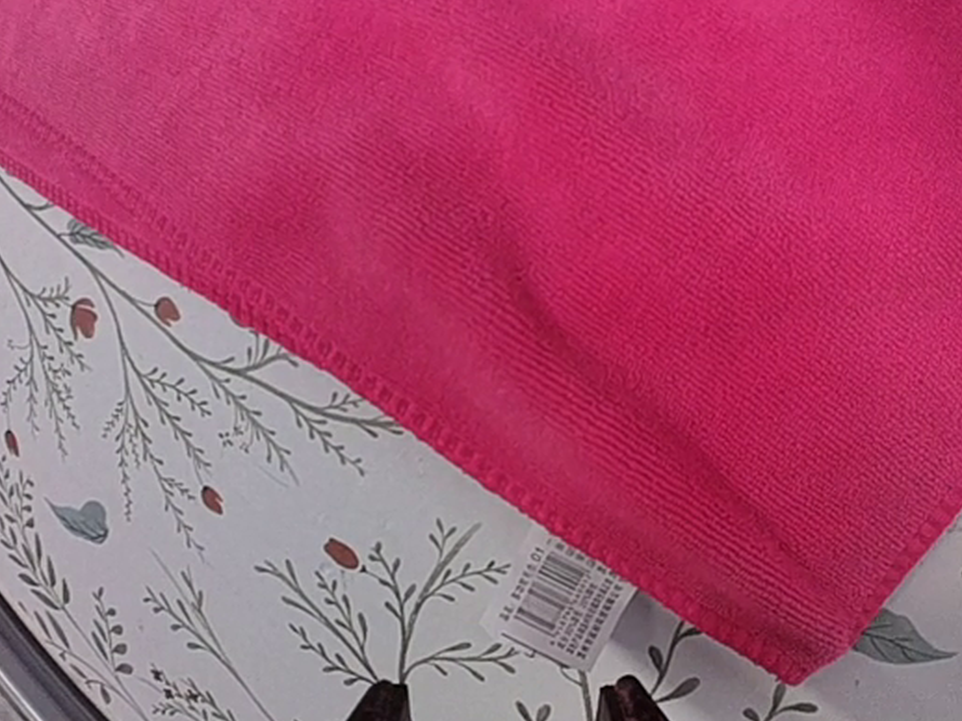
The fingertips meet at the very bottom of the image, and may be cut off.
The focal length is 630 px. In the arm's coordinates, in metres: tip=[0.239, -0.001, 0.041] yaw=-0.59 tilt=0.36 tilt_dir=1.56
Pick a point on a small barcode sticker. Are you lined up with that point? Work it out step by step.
Small barcode sticker: at (559, 604)
Going straight down, the gripper lands at: (528, 633)
Offset right in the image ≈ 0.007 m
Offset up in the image ≈ 0.004 m
Image right, in the arm's axes = (cos(yaw), sin(yaw)) = (cos(-0.59), sin(-0.59)) = (0.831, -0.556)
Image up, in the arm's axes = (-sin(yaw), cos(yaw)) = (0.556, 0.831)
Move = offset right * image right + offset up * image up = 0.007 * (0.831, -0.556) + 0.004 * (0.556, 0.831) = (0.008, -0.001) m
Goal = tip + move = (0.239, -0.001) + (0.008, -0.001) = (0.247, -0.002) m
Length of the move = sqrt(0.008^2 + (-0.001)^2) = 0.008 m
Lined up (within 0.02 m)? 0.008 < 0.02, so yes
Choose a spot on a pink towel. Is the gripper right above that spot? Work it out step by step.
Pink towel: at (697, 233)
Going straight down, the gripper lands at: (528, 633)
Offset right in the image ≈ 0.031 m
Offset up in the image ≈ 0.075 m
Image right, in the arm's axes = (cos(yaw), sin(yaw)) = (cos(-0.59), sin(-0.59)) = (0.831, -0.556)
Image up, in the arm's axes = (-sin(yaw), cos(yaw)) = (0.556, 0.831)
Move = offset right * image right + offset up * image up = 0.031 * (0.831, -0.556) + 0.075 * (0.556, 0.831) = (0.067, 0.045) m
Goal = tip + move = (0.239, -0.001) + (0.067, 0.045) = (0.306, 0.044) m
Length of the move = sqrt(0.067^2 + 0.045^2) = 0.081 m
Lined up (within 0.02 m)? 0.081 >= 0.02, so no
